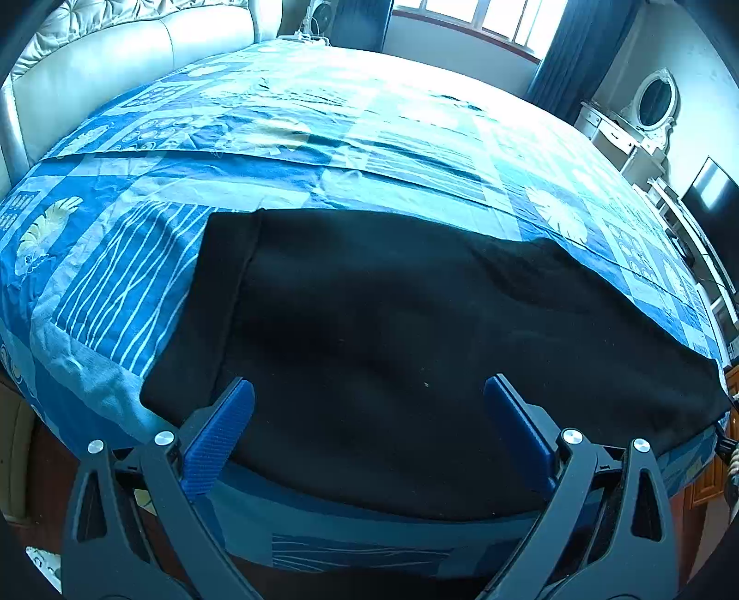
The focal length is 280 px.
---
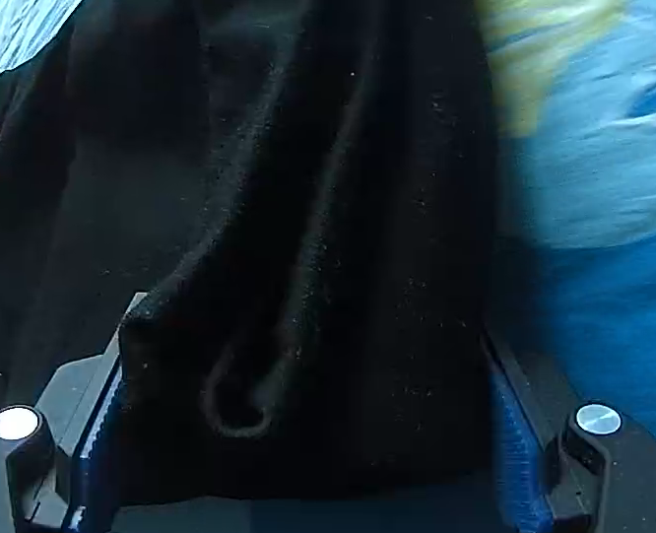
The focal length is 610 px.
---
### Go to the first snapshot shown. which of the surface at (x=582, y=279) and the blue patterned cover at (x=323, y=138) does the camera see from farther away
The blue patterned cover at (x=323, y=138).

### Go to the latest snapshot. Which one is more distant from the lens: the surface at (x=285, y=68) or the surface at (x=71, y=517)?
The surface at (x=285, y=68).

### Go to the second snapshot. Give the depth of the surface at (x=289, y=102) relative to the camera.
9.8 centimetres.

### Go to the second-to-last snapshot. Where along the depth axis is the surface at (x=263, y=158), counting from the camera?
27.6 centimetres.

